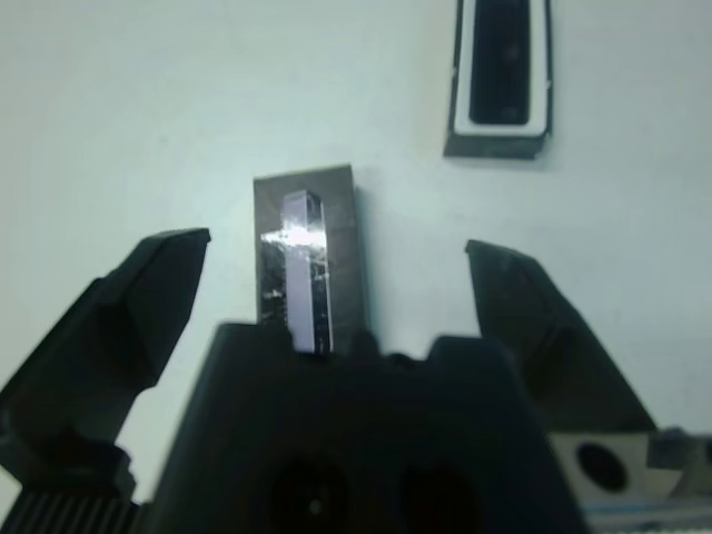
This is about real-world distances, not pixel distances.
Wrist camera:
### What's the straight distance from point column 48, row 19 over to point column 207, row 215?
Just about 11.1 inches.

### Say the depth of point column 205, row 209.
Close to 8.1 inches.

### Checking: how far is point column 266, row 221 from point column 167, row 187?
3.6 inches

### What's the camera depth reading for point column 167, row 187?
Somewhere near 8.5 inches.

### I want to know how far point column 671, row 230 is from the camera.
Estimated at 6.1 inches.

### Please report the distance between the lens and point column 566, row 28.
Maybe 7.4 inches.

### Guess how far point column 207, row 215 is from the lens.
Roughly 8.0 inches.

